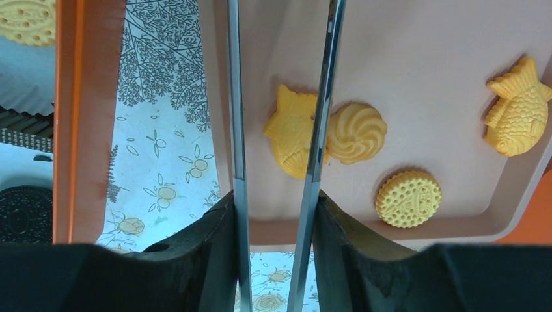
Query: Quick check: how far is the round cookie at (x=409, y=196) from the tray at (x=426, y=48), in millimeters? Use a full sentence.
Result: The straight-line distance between the round cookie at (x=409, y=196) and the tray at (x=426, y=48) is 101 mm.
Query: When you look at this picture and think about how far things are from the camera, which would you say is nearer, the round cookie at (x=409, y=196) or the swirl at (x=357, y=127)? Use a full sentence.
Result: In the depth comparison of the round cookie at (x=409, y=196) and the swirl at (x=357, y=127), the closer one is the swirl.
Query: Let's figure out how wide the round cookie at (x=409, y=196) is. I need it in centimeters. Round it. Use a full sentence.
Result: The width across the round cookie at (x=409, y=196) works out to 5 cm.
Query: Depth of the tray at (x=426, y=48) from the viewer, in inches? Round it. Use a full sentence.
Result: In camera coordinates, the tray at (x=426, y=48) has a depth of 7 in.
